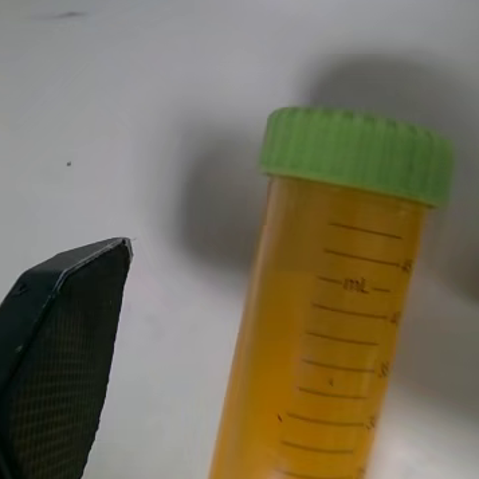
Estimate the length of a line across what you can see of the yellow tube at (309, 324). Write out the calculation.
Actual size ≈ 2.8 cm
Edge pixels: (244, 313), (396, 339)
Size in pixels = √((396 − 244)² + (339 − 313)²) = 154 px
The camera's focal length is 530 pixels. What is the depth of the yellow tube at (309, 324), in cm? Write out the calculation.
Distance = focal length × actual size ÷ size in pixels = 530 × 2.8 ÷ 154 = 9.6 cm
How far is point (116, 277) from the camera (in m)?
0.091
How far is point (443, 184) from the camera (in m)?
0.094
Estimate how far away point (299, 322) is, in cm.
9.2
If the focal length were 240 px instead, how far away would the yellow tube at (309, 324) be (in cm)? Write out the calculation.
Distance = focal length × actual size ÷ size in pixels = 240 × 2.8 ÷ 154 = 4.4 cm
